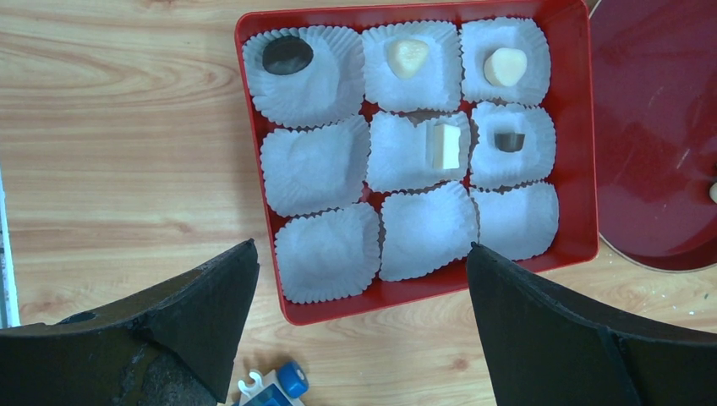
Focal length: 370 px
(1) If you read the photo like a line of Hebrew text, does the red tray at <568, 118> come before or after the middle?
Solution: before
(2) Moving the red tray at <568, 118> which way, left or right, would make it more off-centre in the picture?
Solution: right
